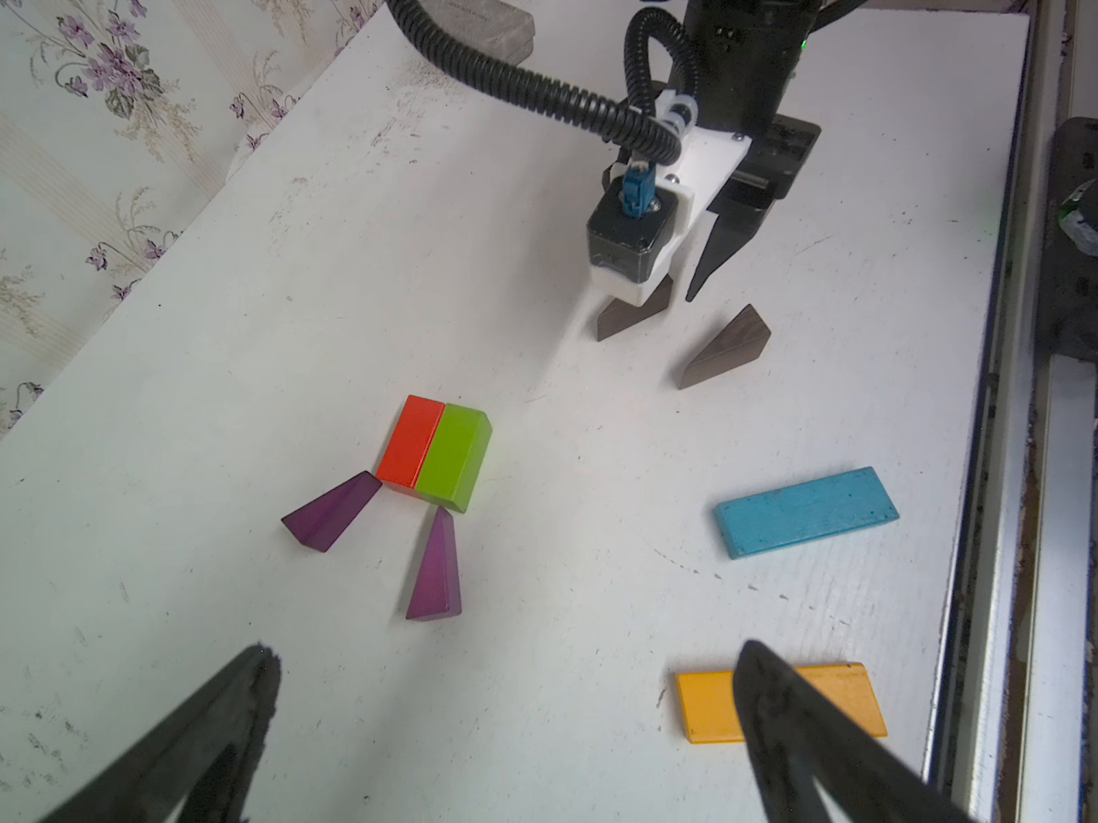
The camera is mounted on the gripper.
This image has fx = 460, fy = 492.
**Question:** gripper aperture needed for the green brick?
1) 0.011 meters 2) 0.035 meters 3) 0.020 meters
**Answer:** 2

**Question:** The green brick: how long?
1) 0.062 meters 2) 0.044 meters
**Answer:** 1

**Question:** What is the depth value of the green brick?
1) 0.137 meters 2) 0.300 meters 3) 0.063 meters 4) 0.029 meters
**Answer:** 2

